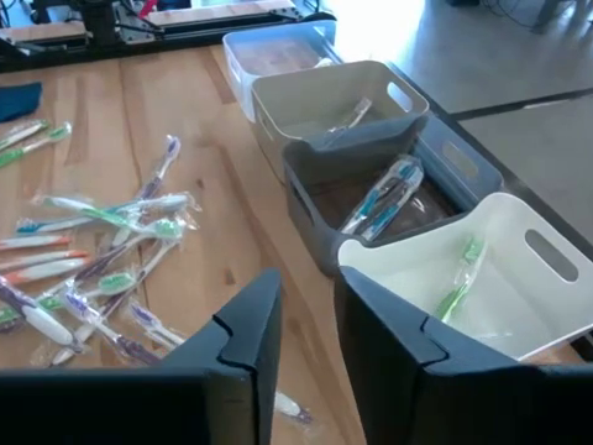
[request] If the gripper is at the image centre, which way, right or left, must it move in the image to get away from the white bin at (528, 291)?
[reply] left
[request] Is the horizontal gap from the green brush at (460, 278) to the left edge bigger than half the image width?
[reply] yes
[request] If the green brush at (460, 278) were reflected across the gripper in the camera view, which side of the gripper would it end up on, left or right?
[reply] left
